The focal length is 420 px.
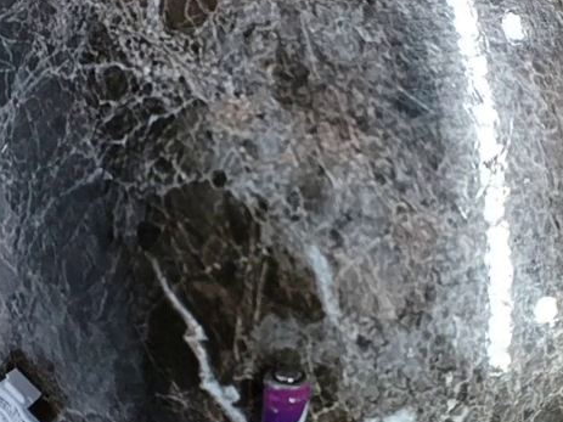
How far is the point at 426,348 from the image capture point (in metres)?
0.089

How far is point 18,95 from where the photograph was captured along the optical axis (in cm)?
8.8

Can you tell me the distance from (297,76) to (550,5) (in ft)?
0.216

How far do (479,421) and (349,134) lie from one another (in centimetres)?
7.9

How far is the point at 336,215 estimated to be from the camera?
0.087m

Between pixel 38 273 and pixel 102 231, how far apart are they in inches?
0.91

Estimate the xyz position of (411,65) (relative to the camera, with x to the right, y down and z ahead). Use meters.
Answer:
(0.028, -0.031, 0.083)

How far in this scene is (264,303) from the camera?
0.090m

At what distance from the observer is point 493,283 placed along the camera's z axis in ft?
0.284

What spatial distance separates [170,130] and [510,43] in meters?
0.079

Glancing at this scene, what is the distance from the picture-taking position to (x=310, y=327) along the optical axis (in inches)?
3.54

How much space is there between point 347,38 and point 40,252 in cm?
8.8

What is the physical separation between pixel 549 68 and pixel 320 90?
55 mm

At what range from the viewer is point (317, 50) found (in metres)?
0.083

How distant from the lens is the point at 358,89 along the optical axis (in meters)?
0.084

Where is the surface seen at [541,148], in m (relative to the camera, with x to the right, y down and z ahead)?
(0.060, -0.015, 0.083)

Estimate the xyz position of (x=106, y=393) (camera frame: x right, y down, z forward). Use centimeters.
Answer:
(-4.5, 4.8, 9.5)

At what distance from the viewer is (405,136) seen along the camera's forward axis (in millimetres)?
84
